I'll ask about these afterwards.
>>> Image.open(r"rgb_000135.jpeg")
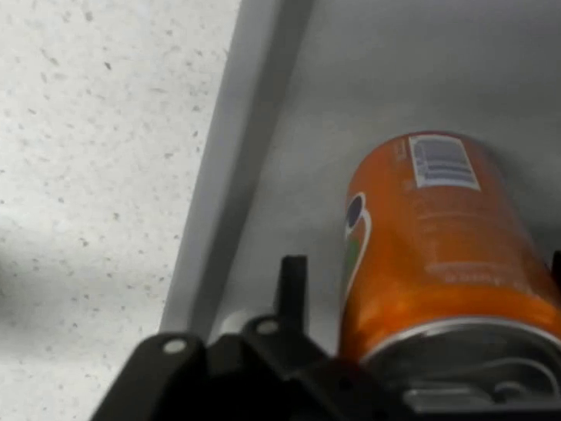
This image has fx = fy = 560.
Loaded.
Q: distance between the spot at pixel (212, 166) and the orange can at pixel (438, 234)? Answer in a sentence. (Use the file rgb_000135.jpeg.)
The distance is about 8.8 centimeters.
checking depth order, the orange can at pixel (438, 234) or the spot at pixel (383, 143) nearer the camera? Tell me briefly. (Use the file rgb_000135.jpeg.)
The orange can at pixel (438, 234), I think.
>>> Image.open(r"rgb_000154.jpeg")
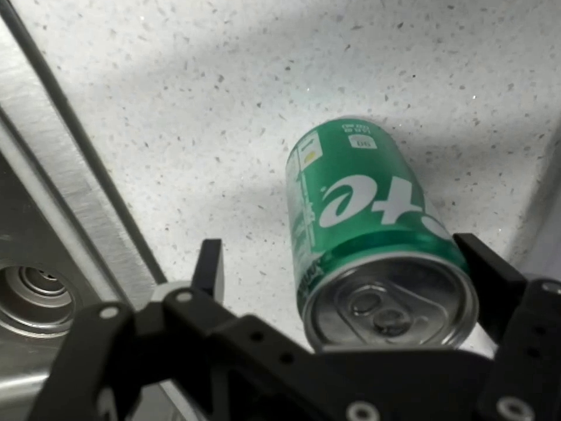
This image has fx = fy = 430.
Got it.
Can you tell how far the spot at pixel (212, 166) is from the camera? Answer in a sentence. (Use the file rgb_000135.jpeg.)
It's roughly 19.5 centimeters from the lens.
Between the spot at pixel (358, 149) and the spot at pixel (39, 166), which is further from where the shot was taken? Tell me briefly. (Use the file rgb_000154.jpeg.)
Probably the spot at pixel (39, 166).
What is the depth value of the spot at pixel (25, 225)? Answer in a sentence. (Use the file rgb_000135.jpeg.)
It's roughly 24.0 centimeters from the lens.
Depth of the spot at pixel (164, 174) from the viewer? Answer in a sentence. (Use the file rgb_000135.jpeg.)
Its depth is about 22.0 centimeters.
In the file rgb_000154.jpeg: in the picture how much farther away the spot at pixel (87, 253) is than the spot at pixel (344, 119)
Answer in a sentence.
My estimate is 4.8 centimeters.
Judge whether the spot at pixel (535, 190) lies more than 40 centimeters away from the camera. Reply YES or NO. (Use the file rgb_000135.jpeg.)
NO
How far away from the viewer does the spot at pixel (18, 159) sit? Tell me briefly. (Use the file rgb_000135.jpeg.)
22.5 centimeters, roughly.
